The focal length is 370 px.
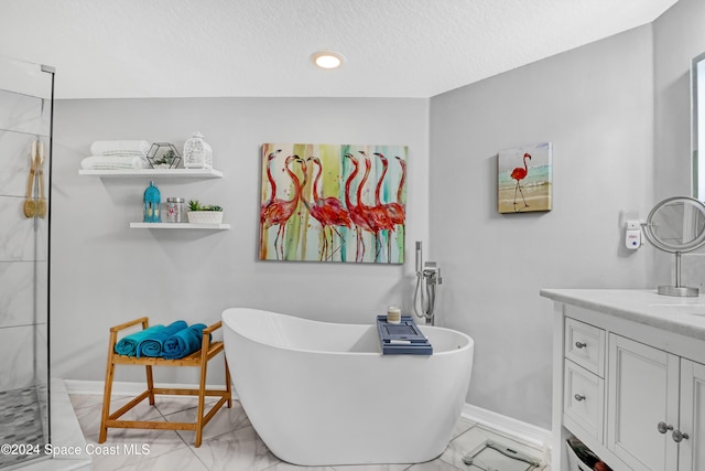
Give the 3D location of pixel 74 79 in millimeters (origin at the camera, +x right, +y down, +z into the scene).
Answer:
(-1889, -1055, 2523)

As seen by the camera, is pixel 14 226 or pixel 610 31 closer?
pixel 14 226

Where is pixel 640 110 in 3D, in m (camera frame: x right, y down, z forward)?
(1.43, -0.62, 1.84)

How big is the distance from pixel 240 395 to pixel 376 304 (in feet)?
3.65

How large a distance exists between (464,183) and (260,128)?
1535 mm

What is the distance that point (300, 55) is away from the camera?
2.18 metres

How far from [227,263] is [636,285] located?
98.8 inches

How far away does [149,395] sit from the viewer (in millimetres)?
2514

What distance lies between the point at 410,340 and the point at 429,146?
1456mm

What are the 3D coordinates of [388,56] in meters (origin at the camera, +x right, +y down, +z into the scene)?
(0.21, -1.04, 2.16)

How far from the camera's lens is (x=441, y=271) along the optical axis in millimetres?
2623

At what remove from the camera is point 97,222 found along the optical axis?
280 cm

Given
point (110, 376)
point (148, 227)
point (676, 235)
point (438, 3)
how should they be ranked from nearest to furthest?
point (676, 235) → point (438, 3) → point (110, 376) → point (148, 227)

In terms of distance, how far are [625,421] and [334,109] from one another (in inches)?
94.6

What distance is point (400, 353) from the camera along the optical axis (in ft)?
5.87

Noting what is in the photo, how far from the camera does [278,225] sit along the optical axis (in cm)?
271

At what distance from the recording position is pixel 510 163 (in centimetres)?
225

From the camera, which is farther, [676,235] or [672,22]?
[672,22]

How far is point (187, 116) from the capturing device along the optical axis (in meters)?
2.80

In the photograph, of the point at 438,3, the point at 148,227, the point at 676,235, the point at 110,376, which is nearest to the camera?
the point at 676,235

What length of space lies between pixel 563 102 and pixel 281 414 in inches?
88.5

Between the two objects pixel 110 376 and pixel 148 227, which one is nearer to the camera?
pixel 110 376

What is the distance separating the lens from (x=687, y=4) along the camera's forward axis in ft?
5.33
